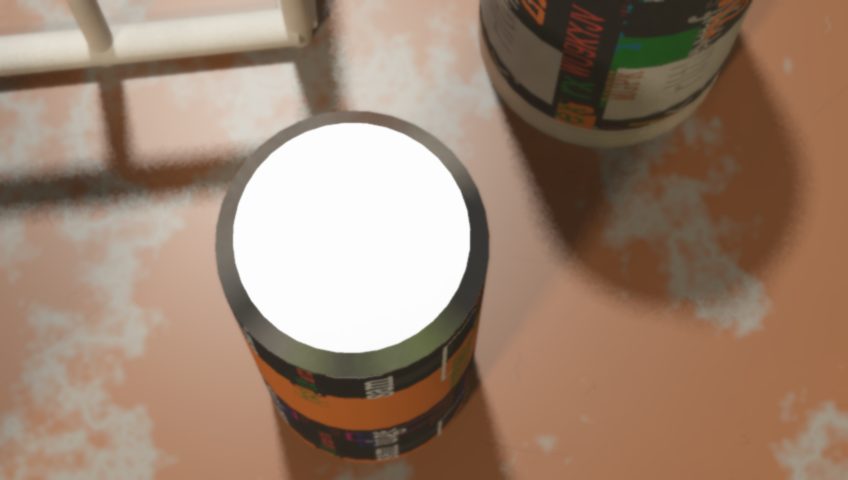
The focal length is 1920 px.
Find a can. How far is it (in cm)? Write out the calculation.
Position in the image: (357, 279)
Opposite edges: (244, 338), (487, 226)
Apparent span = sqrt((487 - 244)**2 + (338 - 226)**2) = 268 px
Real span ~ 5.2 cm
Distance = focal length * real span / apparent span = 1920 * 5.2 / 268 = 37.3 cm
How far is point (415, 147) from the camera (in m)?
0.37
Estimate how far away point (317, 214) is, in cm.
36.8
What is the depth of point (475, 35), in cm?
51.9
